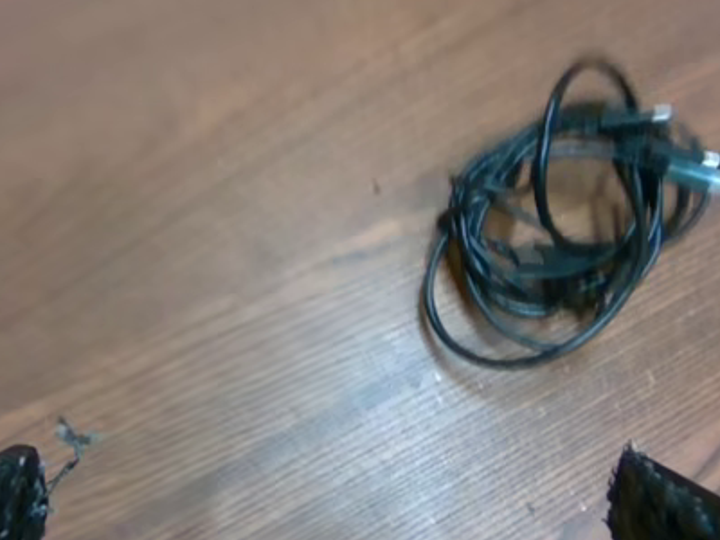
Measured in 3D, the distance from the point at (27, 227) to the point at (429, 400) is 22.6 centimeters.
Seen from the camera, the point at (27, 227) lies at a depth of 30.2 centimeters.
The depth at the point at (557, 400) is 26.7 centimeters.
The z-distance from the camera to the point at (681, 528) is 7.8 centimeters.
The point at (15, 175) appears at a camera distance of 31.6 centimeters.
In camera coordinates, the point at (429, 400) has a depth of 26.5 centimeters.
The real-world distance between the point at (557, 400) and the point at (681, 528) is approximately 19.6 centimeters.
Of the point at (278, 6) and the point at (215, 224), the one in front from the camera's view is the point at (215, 224).
